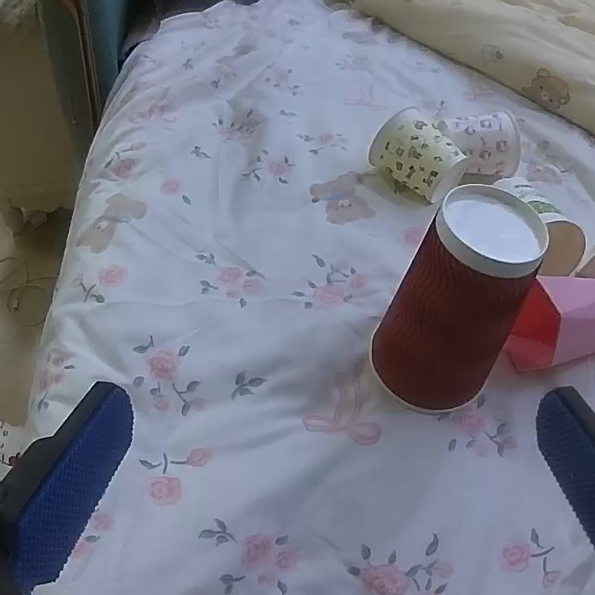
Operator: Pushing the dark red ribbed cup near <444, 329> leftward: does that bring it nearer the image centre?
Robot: yes
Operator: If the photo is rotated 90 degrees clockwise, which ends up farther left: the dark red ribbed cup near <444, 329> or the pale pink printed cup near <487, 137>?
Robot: the dark red ribbed cup
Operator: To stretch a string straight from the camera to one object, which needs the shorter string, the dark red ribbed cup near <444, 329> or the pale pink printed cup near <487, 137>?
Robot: the dark red ribbed cup
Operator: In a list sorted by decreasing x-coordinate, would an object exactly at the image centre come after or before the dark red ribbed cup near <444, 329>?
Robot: after
